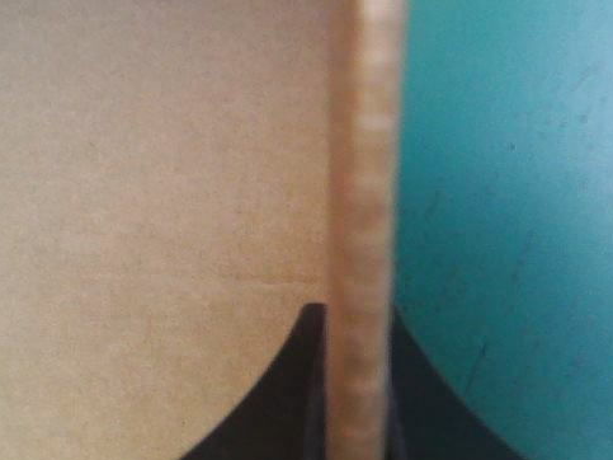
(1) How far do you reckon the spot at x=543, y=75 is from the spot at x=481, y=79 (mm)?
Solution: 28mm
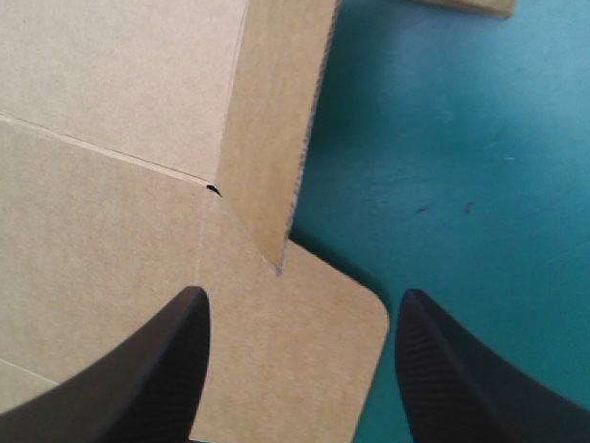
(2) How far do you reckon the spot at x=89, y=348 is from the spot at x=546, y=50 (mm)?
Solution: 294mm
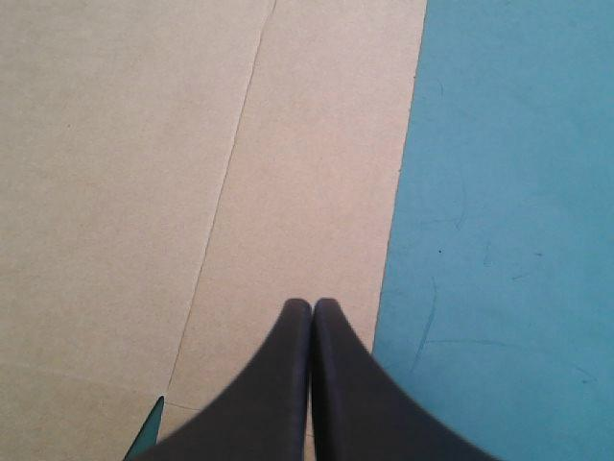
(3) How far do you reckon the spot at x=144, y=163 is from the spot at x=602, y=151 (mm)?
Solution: 260mm
